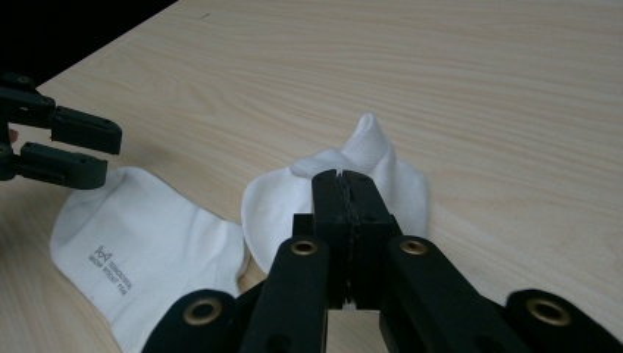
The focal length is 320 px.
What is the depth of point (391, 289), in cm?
7.1
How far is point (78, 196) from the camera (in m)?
0.255
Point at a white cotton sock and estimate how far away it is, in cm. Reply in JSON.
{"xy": [143, 249], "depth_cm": 20.6}
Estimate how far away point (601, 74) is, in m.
0.216
